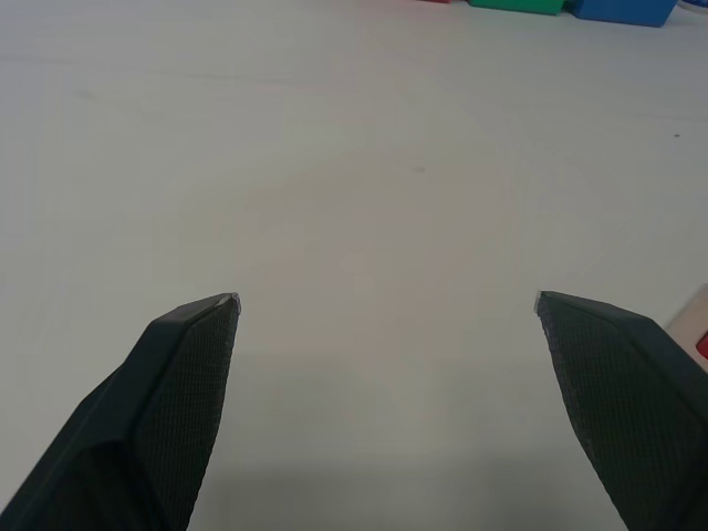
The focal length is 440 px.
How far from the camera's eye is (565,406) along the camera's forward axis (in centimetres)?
9.2

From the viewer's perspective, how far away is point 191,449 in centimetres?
7.4

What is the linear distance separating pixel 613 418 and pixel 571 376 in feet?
0.045

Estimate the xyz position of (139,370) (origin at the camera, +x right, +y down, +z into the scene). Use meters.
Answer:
(-0.032, 0.015, 0.065)

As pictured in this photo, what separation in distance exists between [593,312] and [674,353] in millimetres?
15

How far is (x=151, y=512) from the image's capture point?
0.062m

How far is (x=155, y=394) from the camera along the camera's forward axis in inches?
2.47

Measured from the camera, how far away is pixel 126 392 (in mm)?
62

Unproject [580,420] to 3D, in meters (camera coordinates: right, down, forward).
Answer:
(0.044, 0.030, 0.084)

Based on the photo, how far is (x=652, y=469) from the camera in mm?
66

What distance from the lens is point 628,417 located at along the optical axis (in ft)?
0.233

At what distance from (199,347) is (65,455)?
0.026 metres

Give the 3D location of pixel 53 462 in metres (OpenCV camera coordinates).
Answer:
(-0.039, 0.026, 0.057)

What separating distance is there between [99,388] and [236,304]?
38mm

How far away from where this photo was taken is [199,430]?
7.7cm

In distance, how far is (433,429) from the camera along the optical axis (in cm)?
10.1

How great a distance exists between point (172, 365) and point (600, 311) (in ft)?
0.245
